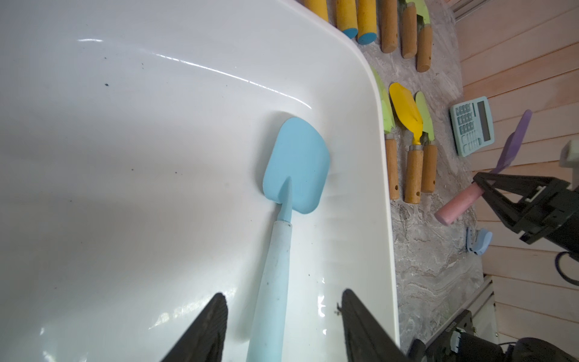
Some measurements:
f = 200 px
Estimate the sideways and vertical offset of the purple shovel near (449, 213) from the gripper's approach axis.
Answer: 271 millimetres right and 100 millimetres down.
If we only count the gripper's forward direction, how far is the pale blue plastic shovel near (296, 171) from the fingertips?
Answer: 116 millimetres.
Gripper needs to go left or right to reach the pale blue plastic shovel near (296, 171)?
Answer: Right.
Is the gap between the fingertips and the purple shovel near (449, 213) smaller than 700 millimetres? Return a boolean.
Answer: True
